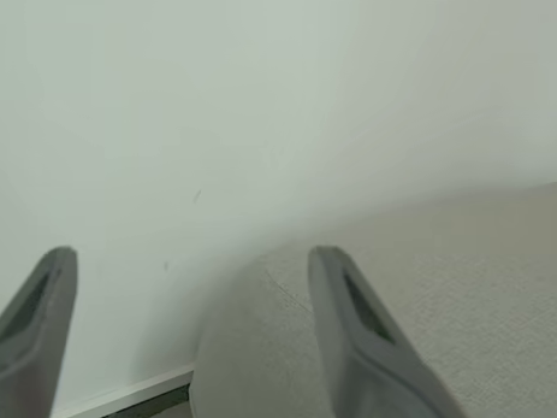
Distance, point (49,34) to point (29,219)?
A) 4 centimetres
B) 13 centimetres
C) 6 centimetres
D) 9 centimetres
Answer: B) 13 centimetres
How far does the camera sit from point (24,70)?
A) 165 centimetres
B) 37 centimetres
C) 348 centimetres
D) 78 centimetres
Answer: B) 37 centimetres
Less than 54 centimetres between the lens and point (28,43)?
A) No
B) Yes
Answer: B) Yes
